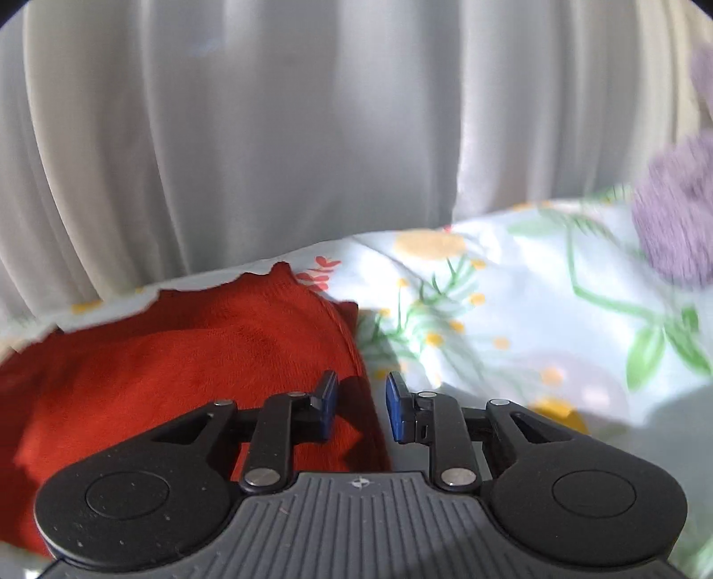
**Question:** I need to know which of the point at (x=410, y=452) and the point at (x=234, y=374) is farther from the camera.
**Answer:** the point at (x=234, y=374)

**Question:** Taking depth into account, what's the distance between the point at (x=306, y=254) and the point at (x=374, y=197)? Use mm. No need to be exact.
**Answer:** 111 millimeters

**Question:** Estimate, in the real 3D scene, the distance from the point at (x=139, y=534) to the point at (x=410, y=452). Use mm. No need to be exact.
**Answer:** 119 millimeters

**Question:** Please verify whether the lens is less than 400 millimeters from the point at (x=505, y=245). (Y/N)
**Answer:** Y

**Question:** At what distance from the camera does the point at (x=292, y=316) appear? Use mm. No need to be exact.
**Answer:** 202 millimeters

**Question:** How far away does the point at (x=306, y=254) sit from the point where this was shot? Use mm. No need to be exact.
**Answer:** 328 millimeters

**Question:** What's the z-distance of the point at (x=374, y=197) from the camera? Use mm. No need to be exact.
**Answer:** 373 millimeters

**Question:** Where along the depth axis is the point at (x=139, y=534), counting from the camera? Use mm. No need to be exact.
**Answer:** 35 millimeters

